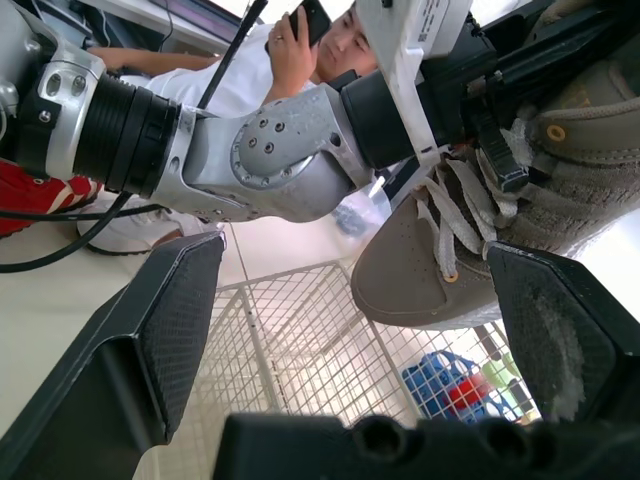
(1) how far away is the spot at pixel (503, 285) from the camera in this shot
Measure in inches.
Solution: 3.7 inches.
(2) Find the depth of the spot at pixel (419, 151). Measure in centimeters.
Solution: 17.0 centimeters.
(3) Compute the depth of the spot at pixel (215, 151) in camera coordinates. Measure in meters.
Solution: 0.201 meters.
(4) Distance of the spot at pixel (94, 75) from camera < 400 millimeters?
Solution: Yes.
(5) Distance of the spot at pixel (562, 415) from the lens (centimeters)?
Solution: 6.9 centimeters.
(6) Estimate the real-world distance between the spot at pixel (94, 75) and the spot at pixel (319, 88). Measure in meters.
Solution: 0.105 meters.
